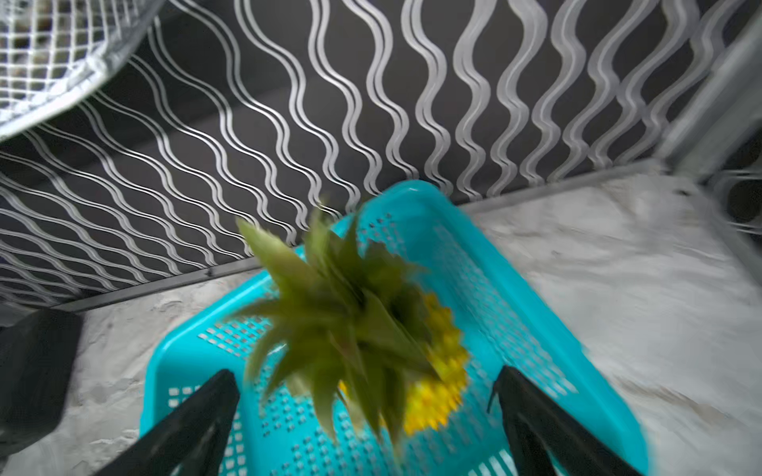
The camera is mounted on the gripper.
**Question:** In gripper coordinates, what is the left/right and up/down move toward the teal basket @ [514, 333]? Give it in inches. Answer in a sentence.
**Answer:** Move the gripper 4.7 inches to the right and 3.2 inches down.

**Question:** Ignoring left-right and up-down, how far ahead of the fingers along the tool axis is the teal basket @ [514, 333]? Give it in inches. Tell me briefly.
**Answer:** 4.1 inches in the pointing direction.

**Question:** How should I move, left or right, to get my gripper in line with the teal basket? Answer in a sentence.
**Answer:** The answer is right.

